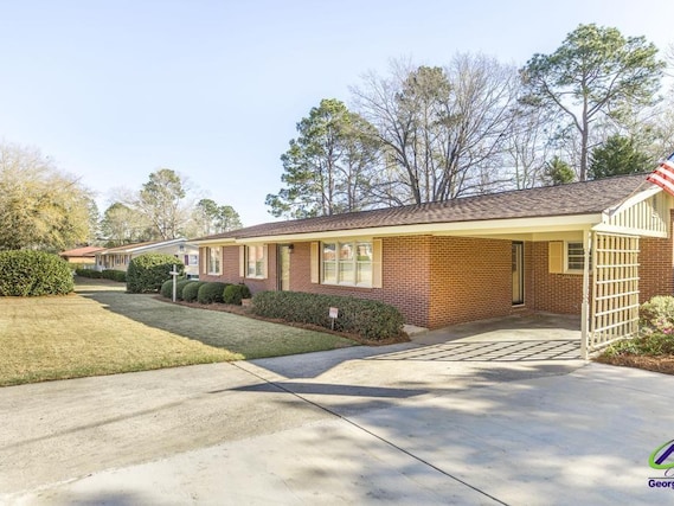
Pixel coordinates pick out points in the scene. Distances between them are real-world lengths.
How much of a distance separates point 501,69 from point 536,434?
24676mm

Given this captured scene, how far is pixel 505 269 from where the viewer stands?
11.9 metres

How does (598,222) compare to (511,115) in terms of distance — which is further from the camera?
(511,115)

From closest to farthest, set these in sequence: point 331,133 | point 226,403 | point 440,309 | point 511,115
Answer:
point 226,403 < point 440,309 < point 511,115 < point 331,133

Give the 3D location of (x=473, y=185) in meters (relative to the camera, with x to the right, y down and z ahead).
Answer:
(8.36, -4.14, 25.54)

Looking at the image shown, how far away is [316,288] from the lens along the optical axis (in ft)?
44.0

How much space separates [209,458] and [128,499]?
731mm

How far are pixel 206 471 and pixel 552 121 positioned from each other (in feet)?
90.7

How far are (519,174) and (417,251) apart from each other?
20857 mm

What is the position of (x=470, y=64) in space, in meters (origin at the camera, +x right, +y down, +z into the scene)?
(7.75, -10.89, 24.08)

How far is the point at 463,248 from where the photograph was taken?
10.6m

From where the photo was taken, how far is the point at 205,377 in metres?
6.22

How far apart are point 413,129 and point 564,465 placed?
24638 mm

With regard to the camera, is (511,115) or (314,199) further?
(314,199)

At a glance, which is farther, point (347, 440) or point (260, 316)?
point (260, 316)

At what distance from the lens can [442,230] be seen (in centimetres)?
900

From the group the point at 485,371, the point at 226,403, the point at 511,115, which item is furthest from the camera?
the point at 511,115

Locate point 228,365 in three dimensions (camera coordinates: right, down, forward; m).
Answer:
(-1.81, 1.87, 6.94)

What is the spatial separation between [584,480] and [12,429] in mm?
5322

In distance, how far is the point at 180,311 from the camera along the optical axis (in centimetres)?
1456

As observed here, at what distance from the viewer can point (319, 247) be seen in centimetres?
1329

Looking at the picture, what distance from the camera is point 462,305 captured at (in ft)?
35.0

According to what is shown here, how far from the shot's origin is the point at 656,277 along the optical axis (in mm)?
9884
